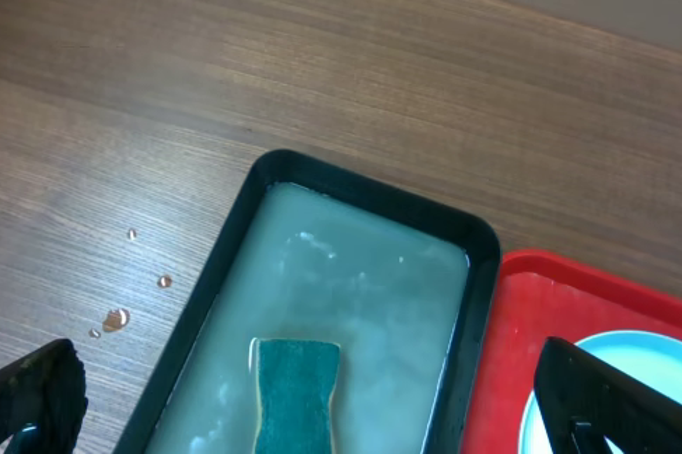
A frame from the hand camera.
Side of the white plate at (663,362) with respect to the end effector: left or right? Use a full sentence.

To bring the tool in line with the white plate at (663,362), nudge it right.

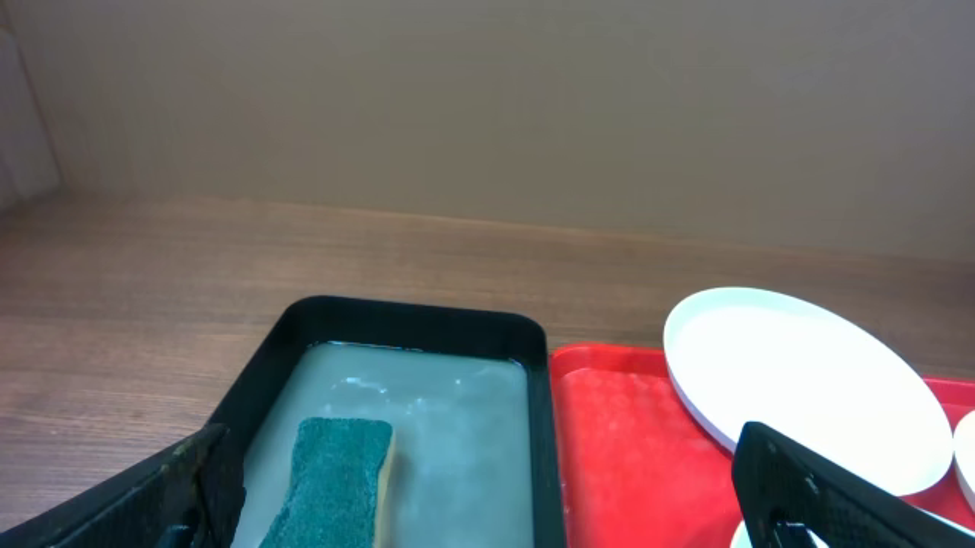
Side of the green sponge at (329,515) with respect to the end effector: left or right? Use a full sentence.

To bring the tool in line with the green sponge at (329,515), nudge it left.

